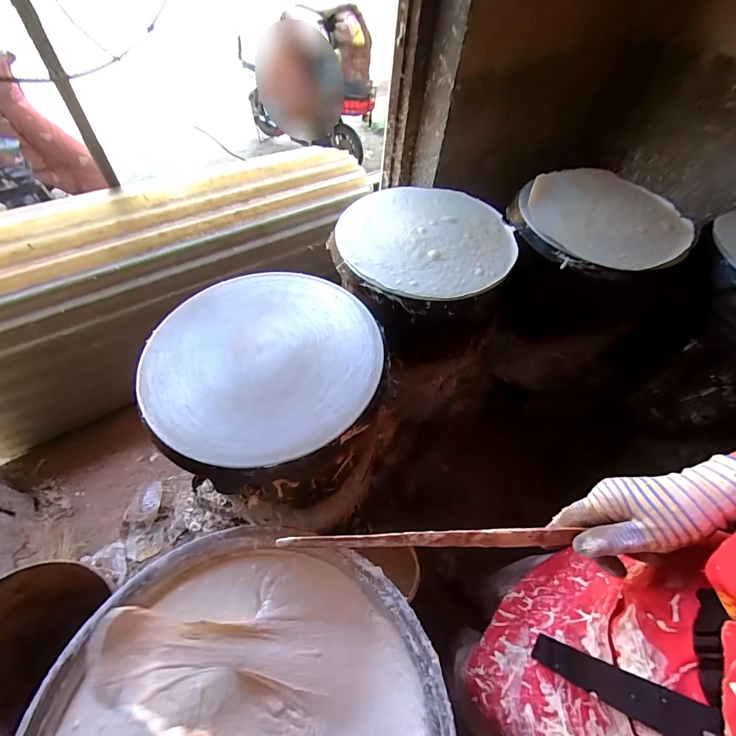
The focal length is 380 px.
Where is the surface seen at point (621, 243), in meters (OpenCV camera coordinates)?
(0.550, -0.270, 0.826)

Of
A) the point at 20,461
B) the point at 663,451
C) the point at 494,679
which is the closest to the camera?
the point at 494,679

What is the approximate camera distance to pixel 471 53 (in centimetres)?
88.2

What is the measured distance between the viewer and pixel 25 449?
52.41 inches

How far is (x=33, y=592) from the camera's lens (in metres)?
0.78

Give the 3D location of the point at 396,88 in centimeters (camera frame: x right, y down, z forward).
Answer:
(7.5, -73.9, 100.6)

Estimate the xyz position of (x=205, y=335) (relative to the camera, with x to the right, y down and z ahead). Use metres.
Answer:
(-0.269, -0.054, 0.630)

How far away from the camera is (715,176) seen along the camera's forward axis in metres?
1.15

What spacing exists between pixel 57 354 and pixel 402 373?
1085mm

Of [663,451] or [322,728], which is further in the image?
[663,451]

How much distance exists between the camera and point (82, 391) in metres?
1.33

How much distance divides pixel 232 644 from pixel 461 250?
0.77 metres

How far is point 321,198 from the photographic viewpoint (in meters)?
1.38

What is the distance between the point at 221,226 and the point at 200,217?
0.07 m

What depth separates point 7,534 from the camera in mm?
1062

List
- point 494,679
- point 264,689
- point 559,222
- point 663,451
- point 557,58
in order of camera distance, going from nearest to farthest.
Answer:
1. point 264,689
2. point 494,679
3. point 559,222
4. point 557,58
5. point 663,451

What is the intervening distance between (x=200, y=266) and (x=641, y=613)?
134.1 centimetres

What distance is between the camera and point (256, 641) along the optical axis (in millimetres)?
522

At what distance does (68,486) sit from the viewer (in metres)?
1.27

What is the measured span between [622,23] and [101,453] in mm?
2117

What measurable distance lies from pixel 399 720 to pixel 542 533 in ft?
1.25

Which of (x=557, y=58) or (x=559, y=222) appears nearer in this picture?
(x=559, y=222)

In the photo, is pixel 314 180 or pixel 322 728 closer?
pixel 322 728
